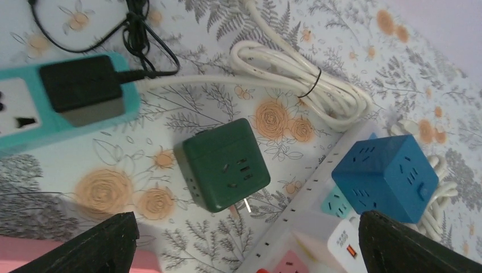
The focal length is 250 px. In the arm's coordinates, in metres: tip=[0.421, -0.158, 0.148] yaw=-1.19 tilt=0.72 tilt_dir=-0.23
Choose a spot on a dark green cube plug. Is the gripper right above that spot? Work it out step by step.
Dark green cube plug: pixel (218, 156)
Where the gripper would land: (177, 194)
Gap right in the image ~ 0.018 m
Gap up in the image ~ 0.032 m
Image right, in the arm's axes = (cos(yaw), sin(yaw)) = (cos(-1.19), sin(-1.19)) = (0.372, -0.928)
Image up, in the arm's axes = (-sin(yaw), cos(yaw)) = (0.928, 0.372)
Move = gap right * image right + gap up * image up = 0.018 * (0.372, -0.928) + 0.032 * (0.928, 0.372) = (0.036, -0.005) m
New position = tip + move = (0.421, -0.158) + (0.036, -0.005) = (0.457, -0.163) m
Length of the move = sqrt(0.036**2 + (-0.005)**2) = 0.036 m
Lined up (within 0.02 m)? 0.036 >= 0.02, so no
